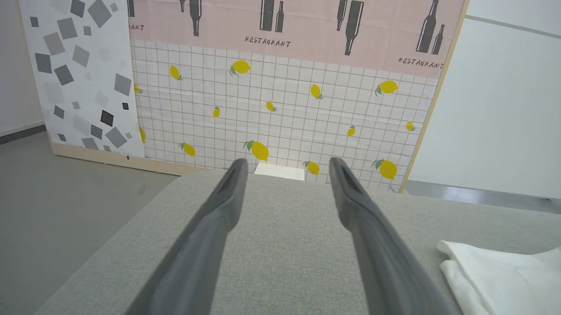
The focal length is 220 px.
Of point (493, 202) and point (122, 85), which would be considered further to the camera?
point (493, 202)

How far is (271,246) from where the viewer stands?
0.303m

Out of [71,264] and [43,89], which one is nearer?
[71,264]

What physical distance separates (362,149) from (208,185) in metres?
0.728

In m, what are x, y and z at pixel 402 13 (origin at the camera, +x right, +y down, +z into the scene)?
(0.448, -0.492, 0.760)

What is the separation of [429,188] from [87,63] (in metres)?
1.833

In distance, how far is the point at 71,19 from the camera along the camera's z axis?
858mm

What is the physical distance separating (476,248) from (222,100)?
0.908m

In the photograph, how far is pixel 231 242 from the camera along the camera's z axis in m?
0.306

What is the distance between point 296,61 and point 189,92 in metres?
0.481

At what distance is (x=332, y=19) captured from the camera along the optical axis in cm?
78.8

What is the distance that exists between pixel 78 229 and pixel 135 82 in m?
0.628

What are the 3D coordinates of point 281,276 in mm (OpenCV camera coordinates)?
(3, 155, 259)

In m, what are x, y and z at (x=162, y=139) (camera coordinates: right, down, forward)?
(-0.566, -0.050, 1.042)

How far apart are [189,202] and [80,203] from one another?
2.712 ft

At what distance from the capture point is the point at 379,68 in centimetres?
83.3

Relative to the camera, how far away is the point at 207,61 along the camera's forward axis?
88.4 cm

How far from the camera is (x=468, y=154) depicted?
3.633 ft

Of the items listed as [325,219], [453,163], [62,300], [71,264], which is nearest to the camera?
[62,300]

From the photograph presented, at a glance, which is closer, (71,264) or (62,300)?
(62,300)

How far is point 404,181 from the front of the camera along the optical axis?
3.251 ft

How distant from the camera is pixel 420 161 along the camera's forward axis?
1142mm

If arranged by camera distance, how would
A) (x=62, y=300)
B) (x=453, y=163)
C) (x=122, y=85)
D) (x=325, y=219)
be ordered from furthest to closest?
(x=453, y=163) > (x=122, y=85) > (x=325, y=219) > (x=62, y=300)
